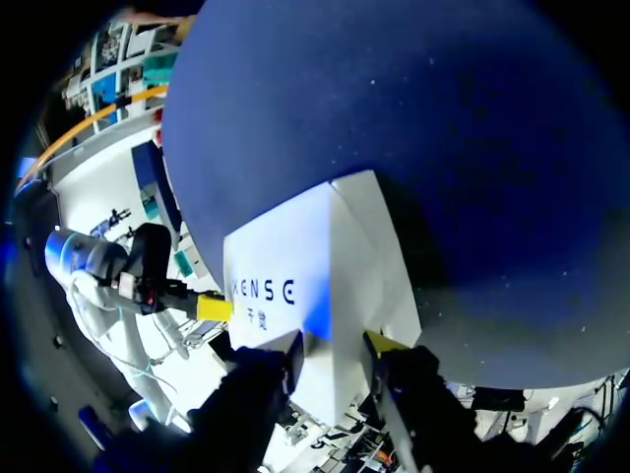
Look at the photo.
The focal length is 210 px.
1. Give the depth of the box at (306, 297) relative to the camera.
107 millimeters
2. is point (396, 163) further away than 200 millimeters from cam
Nope
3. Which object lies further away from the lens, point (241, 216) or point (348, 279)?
Point (241, 216)
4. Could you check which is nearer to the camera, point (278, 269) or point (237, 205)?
Point (278, 269)
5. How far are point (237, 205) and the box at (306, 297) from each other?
215 millimeters
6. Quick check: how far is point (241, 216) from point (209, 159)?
119 millimeters
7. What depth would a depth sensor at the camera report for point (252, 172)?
206 millimeters
